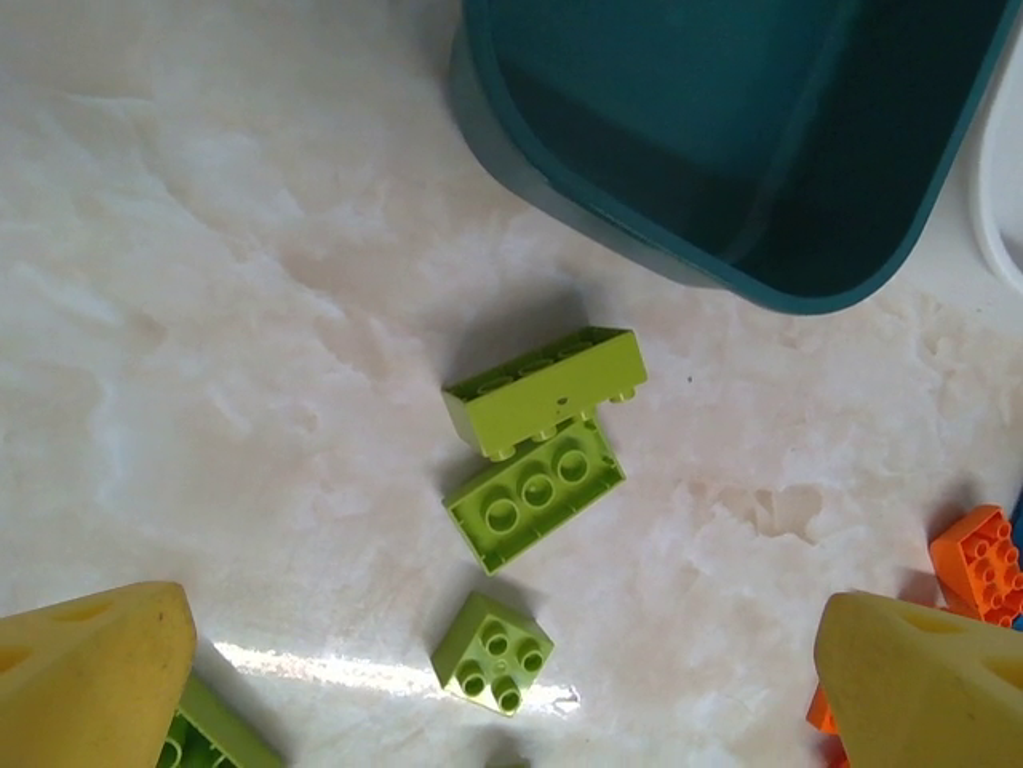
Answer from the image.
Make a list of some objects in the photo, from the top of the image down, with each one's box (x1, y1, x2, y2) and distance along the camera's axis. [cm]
1. teal plastic bin: [451, 0, 1021, 314]; 25.3 cm
2. green toy brick: [443, 328, 647, 461]; 20.1 cm
3. green toy brick: [444, 418, 625, 574]; 23.3 cm
4. orange toy brick: [930, 506, 1023, 627]; 30.4 cm
5. green toy brick: [432, 592, 555, 717]; 22.0 cm

